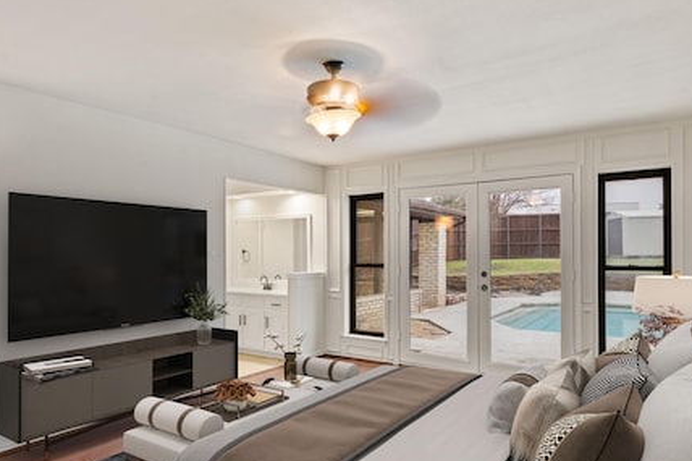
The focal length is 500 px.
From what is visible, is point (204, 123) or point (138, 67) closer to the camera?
point (138, 67)

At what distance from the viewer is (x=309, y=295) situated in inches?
249

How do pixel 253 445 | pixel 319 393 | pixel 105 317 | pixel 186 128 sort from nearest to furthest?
1. pixel 253 445
2. pixel 319 393
3. pixel 105 317
4. pixel 186 128

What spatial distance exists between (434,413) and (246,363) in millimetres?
3995

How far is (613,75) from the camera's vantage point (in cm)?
335

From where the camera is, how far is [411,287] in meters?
5.93

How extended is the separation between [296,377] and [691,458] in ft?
8.94

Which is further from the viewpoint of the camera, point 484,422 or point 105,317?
point 105,317

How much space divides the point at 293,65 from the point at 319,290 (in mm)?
3901

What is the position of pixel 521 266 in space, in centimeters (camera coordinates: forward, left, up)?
(518, -179, -37)

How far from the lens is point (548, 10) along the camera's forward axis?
2.45 m

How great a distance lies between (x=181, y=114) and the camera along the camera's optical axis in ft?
13.5

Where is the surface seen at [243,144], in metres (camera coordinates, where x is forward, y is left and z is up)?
(5.23, 1.08, 0.89)

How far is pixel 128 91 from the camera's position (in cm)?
353

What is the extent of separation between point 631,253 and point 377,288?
2.82 metres

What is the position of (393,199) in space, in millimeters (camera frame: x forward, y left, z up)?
(6048, -565, 363)

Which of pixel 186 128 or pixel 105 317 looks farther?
pixel 186 128

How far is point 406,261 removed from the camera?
5.95m

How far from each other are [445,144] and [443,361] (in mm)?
2397

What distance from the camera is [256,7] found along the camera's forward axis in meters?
2.35

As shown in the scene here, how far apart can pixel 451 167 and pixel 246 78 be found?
2.97 meters

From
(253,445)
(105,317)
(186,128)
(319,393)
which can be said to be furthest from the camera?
(186,128)

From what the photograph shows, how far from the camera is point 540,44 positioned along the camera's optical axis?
111 inches
